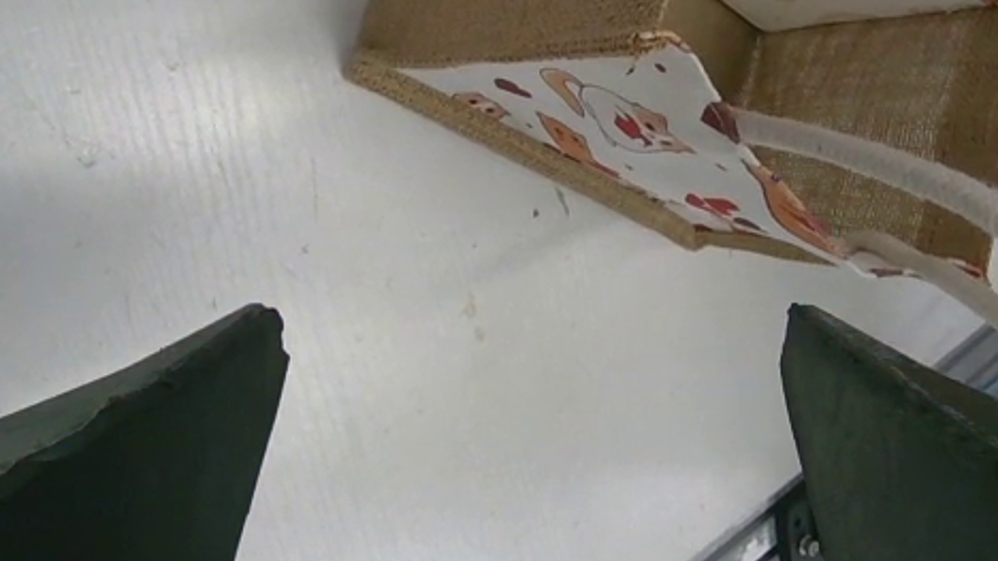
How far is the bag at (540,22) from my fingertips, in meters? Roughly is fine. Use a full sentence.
Right now, the bag is 0.12 meters from the gripper tips.
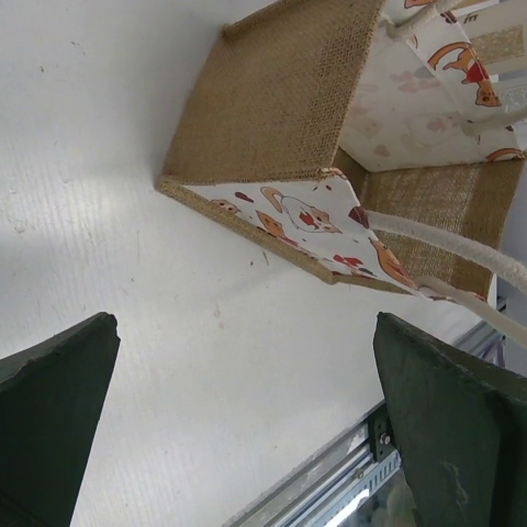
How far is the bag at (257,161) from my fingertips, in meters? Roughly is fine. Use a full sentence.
Right now, the bag at (257,161) is 0.12 meters from the gripper tips.
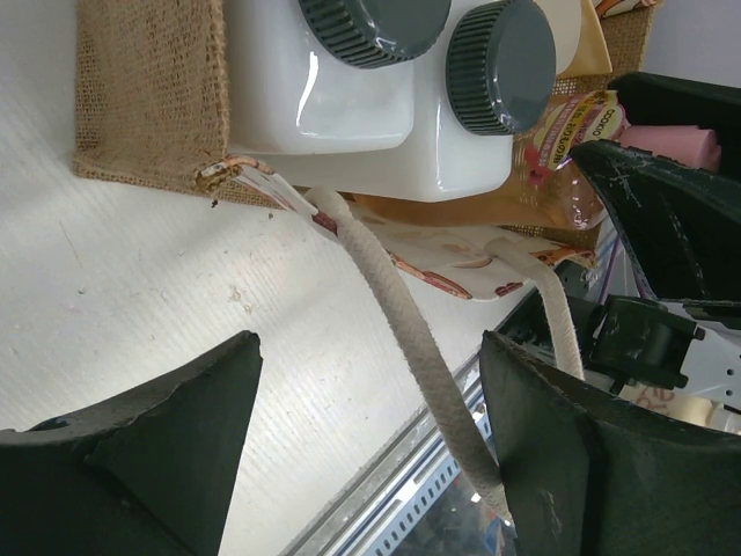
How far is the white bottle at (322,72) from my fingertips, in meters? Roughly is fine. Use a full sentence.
Right now, the white bottle at (322,72) is 0.08 meters from the gripper tips.
